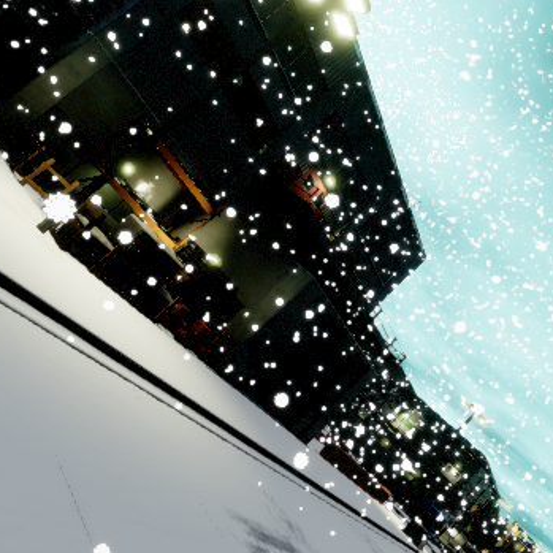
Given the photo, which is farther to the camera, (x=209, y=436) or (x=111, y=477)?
(x=209, y=436)

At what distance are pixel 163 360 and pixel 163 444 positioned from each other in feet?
13.6

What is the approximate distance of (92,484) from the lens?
223 inches

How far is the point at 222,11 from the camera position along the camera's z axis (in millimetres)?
20426

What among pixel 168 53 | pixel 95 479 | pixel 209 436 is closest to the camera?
pixel 95 479

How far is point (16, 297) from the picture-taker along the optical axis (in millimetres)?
8248

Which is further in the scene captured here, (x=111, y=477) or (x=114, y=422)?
(x=114, y=422)

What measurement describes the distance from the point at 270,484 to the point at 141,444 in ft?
19.5

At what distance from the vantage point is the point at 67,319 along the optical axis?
8911mm

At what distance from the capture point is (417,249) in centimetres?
3651

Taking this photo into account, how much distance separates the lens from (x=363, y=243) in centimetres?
3261

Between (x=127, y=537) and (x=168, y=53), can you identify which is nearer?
(x=127, y=537)

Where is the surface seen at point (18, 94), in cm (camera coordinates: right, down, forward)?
(-851, -611, 1812)

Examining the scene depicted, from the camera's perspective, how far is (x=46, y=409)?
245 inches

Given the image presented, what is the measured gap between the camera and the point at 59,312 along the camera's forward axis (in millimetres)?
8769

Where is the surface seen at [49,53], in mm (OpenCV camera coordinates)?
(-8153, -8190, 19689)

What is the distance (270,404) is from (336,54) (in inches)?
657

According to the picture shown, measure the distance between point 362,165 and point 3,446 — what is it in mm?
26401

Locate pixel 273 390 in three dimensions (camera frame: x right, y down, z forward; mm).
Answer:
(-30, 4867, 21806)

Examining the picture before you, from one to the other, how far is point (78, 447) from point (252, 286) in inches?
557

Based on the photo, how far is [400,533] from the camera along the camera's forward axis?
2965 cm

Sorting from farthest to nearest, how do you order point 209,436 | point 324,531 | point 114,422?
point 324,531
point 209,436
point 114,422

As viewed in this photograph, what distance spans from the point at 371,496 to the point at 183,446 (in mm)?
27930
